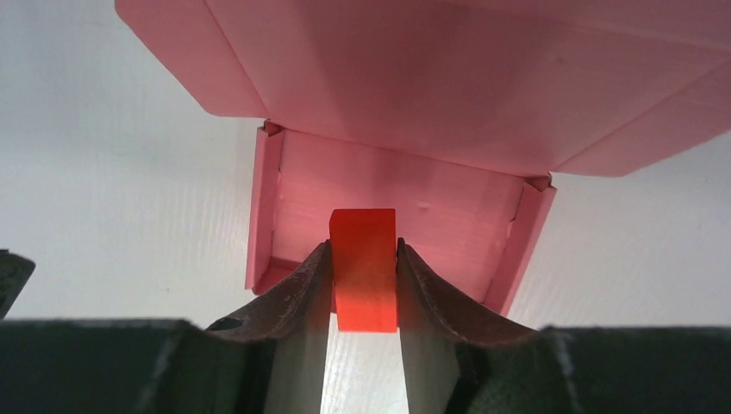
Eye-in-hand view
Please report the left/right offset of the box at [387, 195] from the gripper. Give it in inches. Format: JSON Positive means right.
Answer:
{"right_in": 0.4}
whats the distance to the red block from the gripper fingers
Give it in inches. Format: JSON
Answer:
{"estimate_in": 0.6}
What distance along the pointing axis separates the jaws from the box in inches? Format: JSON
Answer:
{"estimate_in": 1.5}
